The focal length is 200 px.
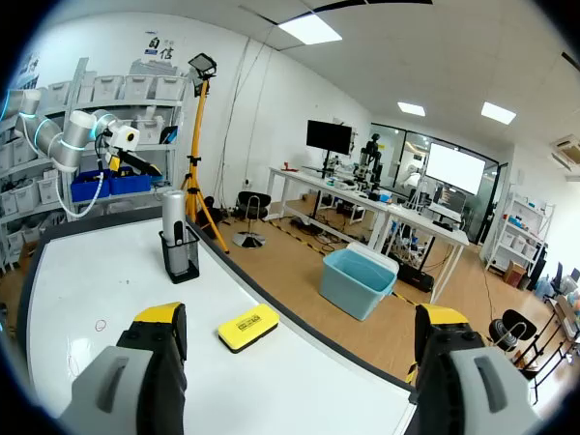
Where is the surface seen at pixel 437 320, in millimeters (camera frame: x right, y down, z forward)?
(63, 45, 62)

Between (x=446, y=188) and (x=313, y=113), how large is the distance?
9.427ft

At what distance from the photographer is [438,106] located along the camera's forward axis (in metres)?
2.859

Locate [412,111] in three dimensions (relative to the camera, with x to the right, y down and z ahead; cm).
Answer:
(277.6, -246.3, 360.7)

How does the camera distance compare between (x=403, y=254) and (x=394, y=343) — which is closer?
(x=394, y=343)

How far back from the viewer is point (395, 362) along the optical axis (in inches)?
37.23

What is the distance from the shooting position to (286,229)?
2.690 metres

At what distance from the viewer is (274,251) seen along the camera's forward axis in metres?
2.106

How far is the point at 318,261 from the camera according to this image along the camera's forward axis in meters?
2.056

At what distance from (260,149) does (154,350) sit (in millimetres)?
3205

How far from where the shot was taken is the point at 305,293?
1.565 metres

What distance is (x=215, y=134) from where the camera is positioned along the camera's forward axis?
241.0cm

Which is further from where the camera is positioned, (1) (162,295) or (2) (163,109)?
(2) (163,109)

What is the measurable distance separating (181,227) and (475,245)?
601.7 cm

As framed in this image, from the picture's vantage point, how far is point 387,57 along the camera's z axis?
79.50 inches

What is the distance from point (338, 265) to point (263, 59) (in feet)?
9.964

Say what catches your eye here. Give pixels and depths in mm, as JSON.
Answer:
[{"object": "yellow eraser", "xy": [247, 328], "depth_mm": 296}]

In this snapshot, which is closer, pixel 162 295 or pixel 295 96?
pixel 162 295
